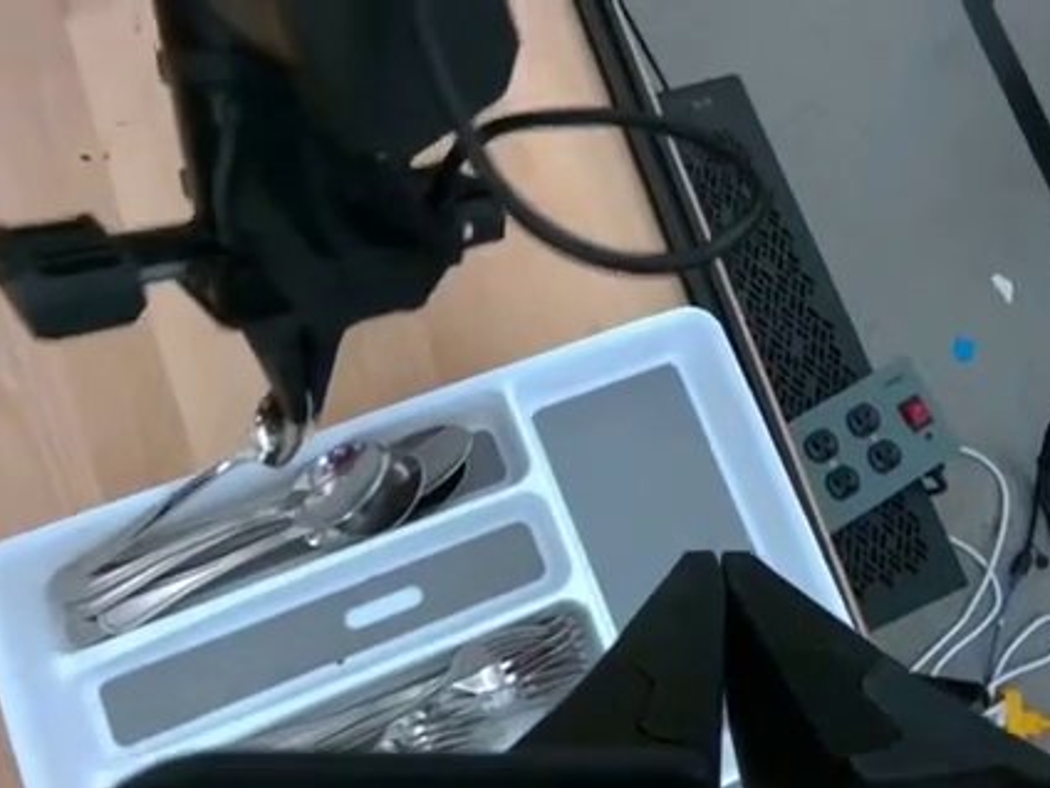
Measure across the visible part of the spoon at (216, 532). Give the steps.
Real span ≈ 17.0 cm
Edges: (85, 595), (387, 452)
Span in the image = sqrt((387 - 85)^2 + (595 - 452)^2) = 334 px
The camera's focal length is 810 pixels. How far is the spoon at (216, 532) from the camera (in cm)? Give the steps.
Depth = focal length * real span / span in the image = 810 * 17.0 / 334 = 41.2 cm
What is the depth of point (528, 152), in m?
0.50
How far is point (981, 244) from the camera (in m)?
1.58
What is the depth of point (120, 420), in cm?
43.1
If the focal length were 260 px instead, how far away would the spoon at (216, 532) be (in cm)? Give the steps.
Depth = focal length * real span / span in the image = 260 * 17.0 / 334 = 13.2 cm
